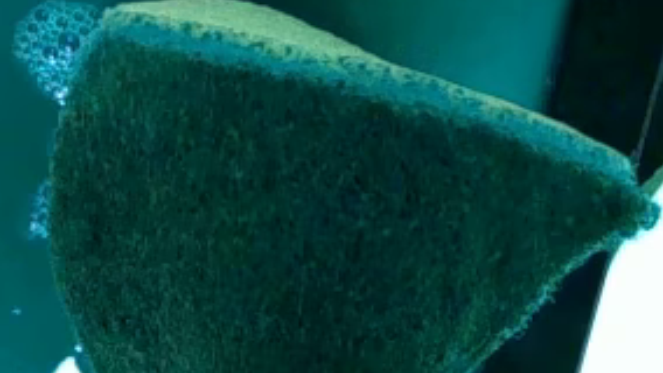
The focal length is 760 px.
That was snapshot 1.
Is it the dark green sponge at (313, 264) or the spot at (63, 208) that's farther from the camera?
The spot at (63, 208).
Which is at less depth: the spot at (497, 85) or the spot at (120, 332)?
The spot at (120, 332).
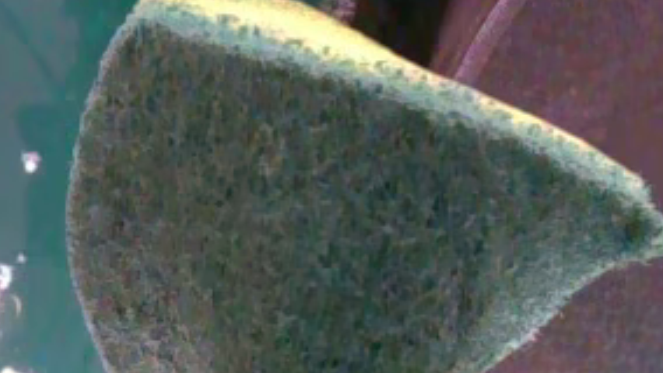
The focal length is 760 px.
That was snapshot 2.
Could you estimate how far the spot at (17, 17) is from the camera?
~0.149 meters.
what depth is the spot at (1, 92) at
~0.152 meters.
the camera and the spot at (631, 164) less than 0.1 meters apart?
No.
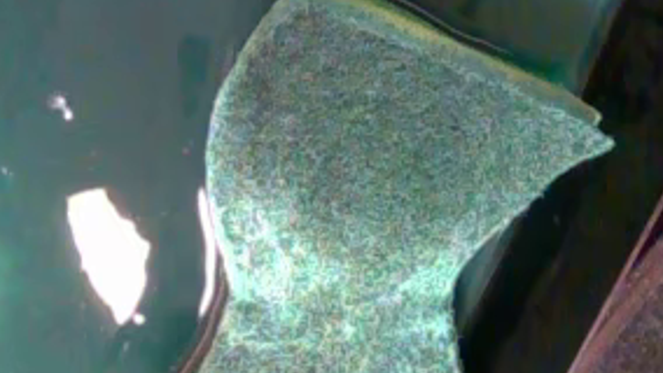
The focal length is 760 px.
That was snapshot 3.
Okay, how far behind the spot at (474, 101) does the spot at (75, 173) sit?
~0.028 meters.
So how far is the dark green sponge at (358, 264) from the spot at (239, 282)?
~0.025 meters.
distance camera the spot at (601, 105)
~0.162 meters.
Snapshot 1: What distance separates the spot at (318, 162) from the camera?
~0.093 meters.
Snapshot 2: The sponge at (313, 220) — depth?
~0.080 meters.
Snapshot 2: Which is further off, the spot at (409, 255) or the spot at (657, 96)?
The spot at (657, 96).
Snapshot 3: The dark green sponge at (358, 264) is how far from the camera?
~0.152 meters.
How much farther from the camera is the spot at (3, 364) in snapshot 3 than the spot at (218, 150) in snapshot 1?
0.085 meters.
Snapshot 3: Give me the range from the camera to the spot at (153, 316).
~0.182 meters.
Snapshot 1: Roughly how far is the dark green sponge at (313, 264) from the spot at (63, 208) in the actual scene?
~0.047 meters.
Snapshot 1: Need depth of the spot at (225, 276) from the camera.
~0.098 meters.
